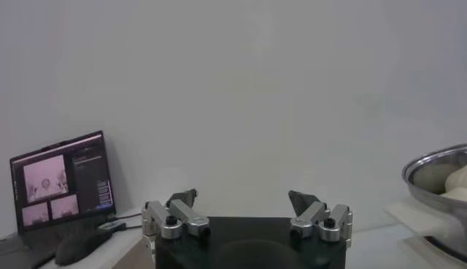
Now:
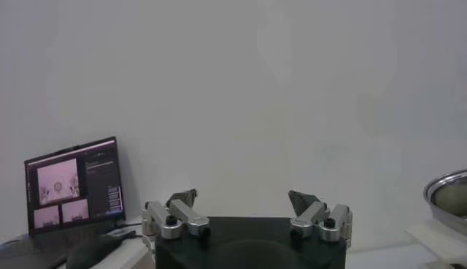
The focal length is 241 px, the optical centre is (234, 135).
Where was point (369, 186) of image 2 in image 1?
[355, 171]
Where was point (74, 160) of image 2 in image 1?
[60, 156]
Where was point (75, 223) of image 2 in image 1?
[65, 219]
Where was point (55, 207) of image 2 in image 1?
[44, 204]
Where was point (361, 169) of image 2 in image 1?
[347, 154]
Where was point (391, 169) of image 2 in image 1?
[375, 153]
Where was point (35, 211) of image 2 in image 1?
[23, 209]
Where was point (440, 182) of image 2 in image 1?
[418, 162]
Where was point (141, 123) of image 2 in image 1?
[128, 117]
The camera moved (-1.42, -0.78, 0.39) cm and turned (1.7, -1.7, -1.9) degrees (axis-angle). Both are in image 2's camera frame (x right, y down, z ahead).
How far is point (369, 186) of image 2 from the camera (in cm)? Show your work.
In image 1: (355, 171)
Lens distortion: small
Without the rotation = (355, 171) rotated by (-1.7, 1.7, 1.9) degrees = (363, 183)
Disparity in x = 363 - 369 = -6 px, too small to triangulate
Depth by eye: about 61.0 cm
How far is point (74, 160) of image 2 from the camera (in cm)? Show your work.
In image 1: (60, 156)
Lens distortion: small
Without the rotation = (60, 156) rotated by (-1.7, 1.7, 1.9) degrees = (70, 157)
Disparity in x = 70 - 74 = -4 px, too small to triangulate
Depth by eye: about 71.7 cm
